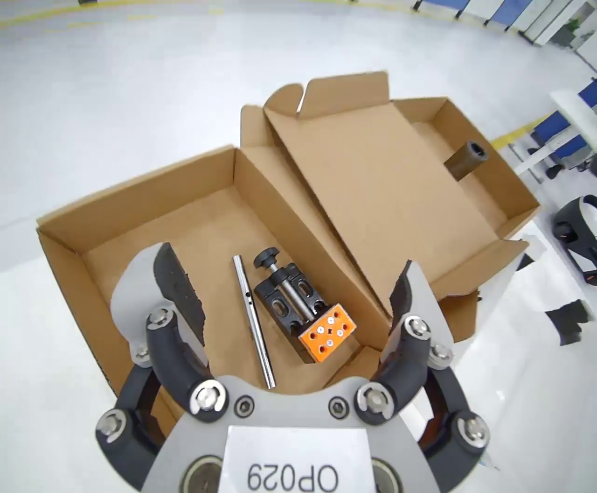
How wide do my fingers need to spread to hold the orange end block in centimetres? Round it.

3 cm

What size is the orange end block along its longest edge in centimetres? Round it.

6 cm

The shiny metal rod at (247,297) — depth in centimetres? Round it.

26 cm

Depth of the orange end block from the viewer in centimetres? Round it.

23 cm

